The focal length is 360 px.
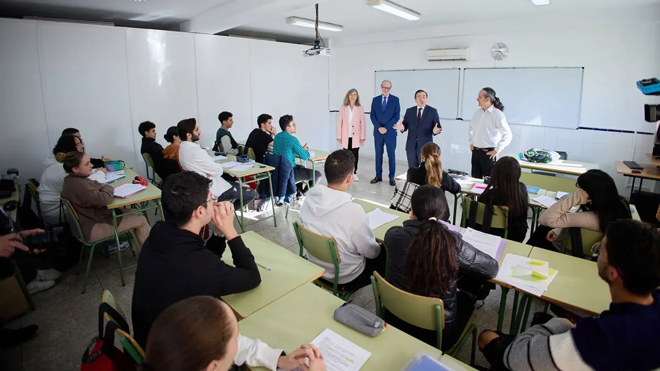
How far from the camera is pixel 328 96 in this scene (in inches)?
348

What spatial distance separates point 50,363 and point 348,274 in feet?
6.50

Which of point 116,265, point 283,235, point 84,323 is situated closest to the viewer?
point 84,323

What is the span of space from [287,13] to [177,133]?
99.0 inches

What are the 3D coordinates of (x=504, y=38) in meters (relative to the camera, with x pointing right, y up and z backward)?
(2.93, 2.47, -6.12)

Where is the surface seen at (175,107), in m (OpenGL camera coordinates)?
(-2.65, 1.33, -6.23)

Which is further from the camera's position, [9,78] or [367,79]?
[367,79]

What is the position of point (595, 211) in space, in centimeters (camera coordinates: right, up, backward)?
(174, -17, -238)

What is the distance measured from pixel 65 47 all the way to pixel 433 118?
5.55m

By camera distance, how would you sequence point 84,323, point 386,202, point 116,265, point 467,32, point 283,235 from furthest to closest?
point 467,32 > point 386,202 > point 283,235 > point 116,265 > point 84,323

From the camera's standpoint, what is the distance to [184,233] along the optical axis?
1.57 m

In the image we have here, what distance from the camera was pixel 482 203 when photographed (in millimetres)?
3008

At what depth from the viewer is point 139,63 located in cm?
578

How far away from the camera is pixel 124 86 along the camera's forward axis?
5.68 m

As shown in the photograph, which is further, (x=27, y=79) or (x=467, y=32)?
(x=467, y=32)

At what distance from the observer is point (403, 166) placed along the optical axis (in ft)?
25.7

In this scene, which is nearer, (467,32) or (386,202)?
(386,202)

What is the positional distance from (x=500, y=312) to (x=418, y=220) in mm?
895

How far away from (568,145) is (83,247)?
22.1 ft

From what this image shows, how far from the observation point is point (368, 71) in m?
8.20

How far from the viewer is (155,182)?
19.8 ft

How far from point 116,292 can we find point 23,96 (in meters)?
3.63

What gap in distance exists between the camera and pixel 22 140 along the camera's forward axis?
498 centimetres
